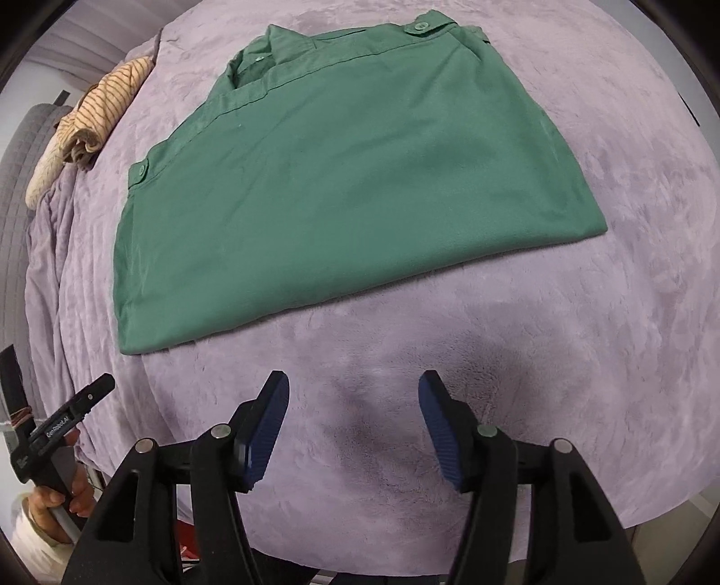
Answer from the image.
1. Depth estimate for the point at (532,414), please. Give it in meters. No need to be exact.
Depth: 0.14 m.
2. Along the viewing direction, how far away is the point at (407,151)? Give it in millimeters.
Depth: 161 mm.
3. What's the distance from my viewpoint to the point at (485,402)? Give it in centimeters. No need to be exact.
Roughly 15 cm from the viewpoint.
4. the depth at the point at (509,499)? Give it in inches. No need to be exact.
2 in, roughly.
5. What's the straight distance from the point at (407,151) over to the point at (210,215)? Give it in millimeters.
Looks like 164 mm.
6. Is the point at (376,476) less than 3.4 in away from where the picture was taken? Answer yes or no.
no
